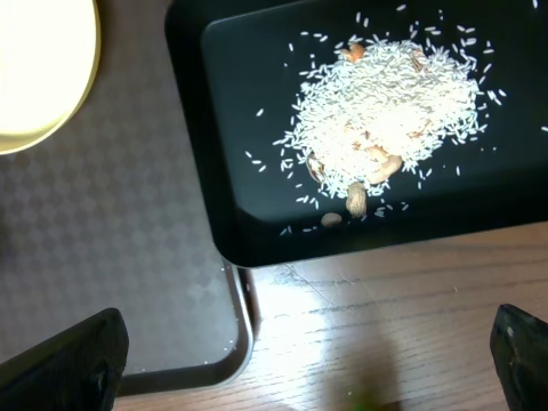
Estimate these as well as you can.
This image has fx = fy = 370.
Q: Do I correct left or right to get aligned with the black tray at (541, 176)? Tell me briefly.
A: Relative to my fingers, the black tray at (541, 176) is on my right.
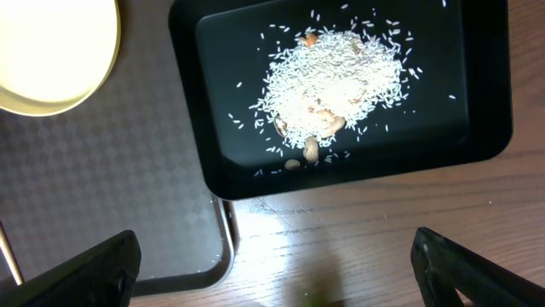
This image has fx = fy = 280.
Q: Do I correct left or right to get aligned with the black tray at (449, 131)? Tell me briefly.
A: Relative to my fingers, the black tray at (449, 131) is on my right.
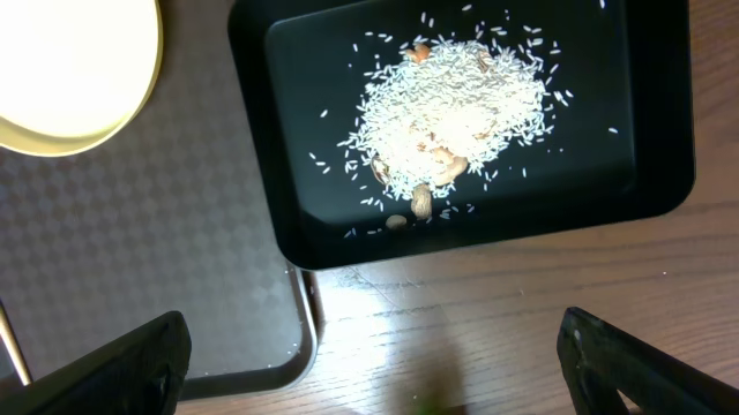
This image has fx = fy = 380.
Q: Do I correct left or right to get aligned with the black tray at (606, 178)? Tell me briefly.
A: Relative to my fingers, the black tray at (606, 178) is on my right.
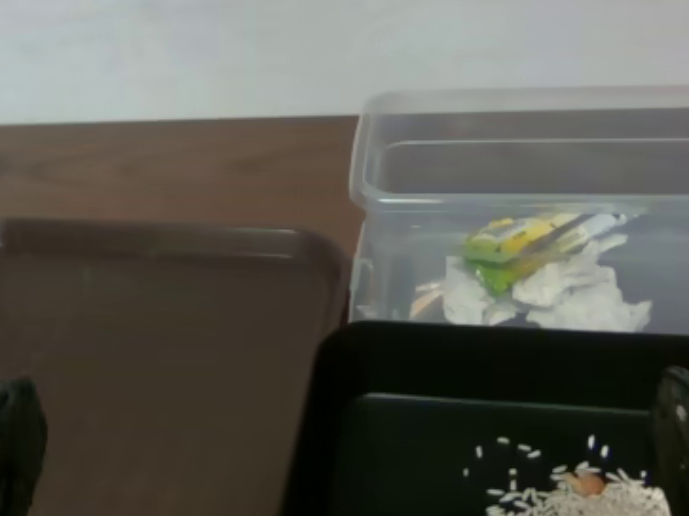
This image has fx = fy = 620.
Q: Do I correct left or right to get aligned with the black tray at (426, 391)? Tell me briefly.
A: Relative to my fingers, the black tray at (426, 391) is on my right.
